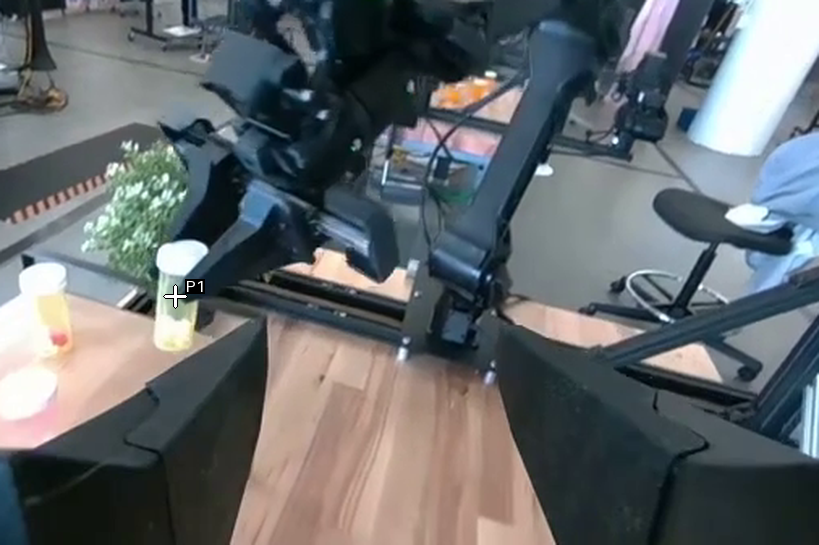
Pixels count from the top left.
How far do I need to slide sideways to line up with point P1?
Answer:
Approximately 0.106 m left.
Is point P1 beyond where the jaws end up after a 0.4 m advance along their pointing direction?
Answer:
Nope.
